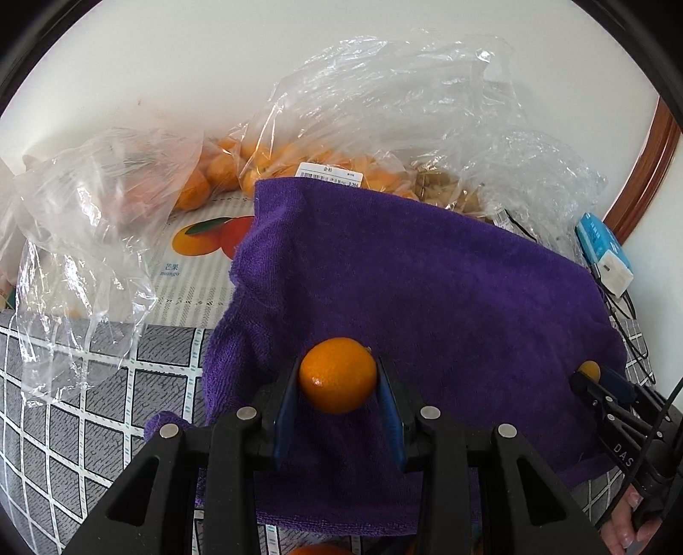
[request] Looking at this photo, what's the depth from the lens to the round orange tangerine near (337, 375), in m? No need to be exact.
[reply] The round orange tangerine near (337, 375) sits 0.10 meters from the camera.
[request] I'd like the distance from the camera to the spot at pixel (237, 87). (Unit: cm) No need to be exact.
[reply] Relative to the camera, the spot at pixel (237, 87) sits at a depth of 20 centimeters.
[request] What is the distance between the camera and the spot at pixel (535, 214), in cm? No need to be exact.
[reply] In this image, the depth of the spot at pixel (535, 214) is roughly 22 centimeters.
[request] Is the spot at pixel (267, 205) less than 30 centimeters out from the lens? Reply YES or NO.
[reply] YES
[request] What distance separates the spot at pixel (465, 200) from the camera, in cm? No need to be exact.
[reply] From the viewpoint of this photo, the spot at pixel (465, 200) is 21 centimeters away.
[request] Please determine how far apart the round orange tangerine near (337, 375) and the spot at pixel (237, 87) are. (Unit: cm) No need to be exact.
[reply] The direct distance between the round orange tangerine near (337, 375) and the spot at pixel (237, 87) works out to 29 centimeters.
